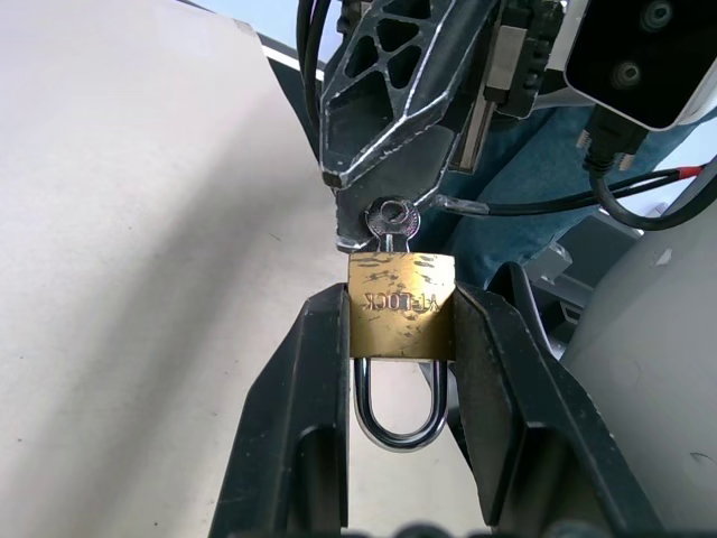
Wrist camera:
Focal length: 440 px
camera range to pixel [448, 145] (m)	0.122
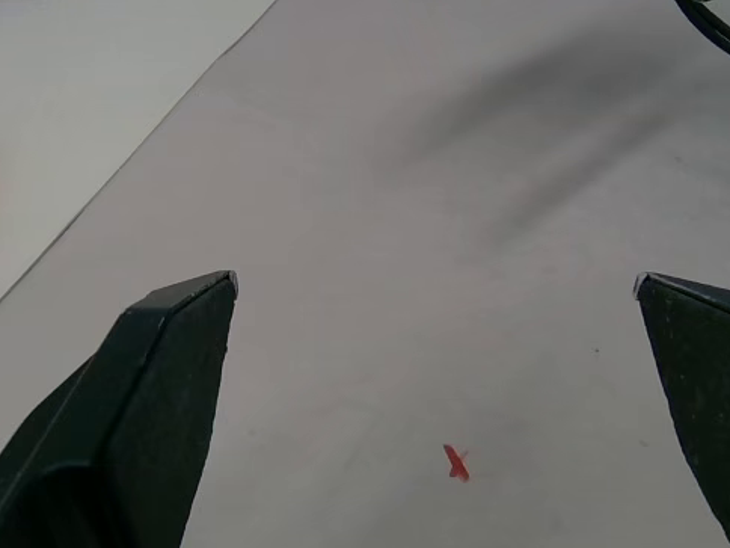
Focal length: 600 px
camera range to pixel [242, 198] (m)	0.304
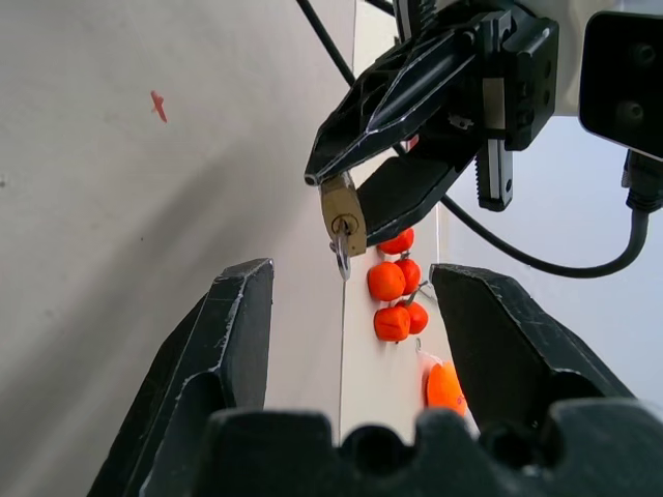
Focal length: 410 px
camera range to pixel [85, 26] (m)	0.181
